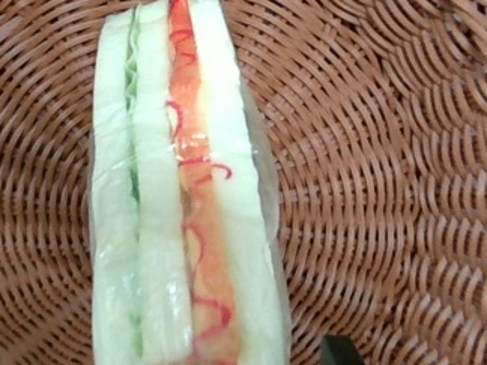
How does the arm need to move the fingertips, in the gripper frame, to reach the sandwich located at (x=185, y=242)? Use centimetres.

0.9 to the right; 3.1 up; 0.5 back

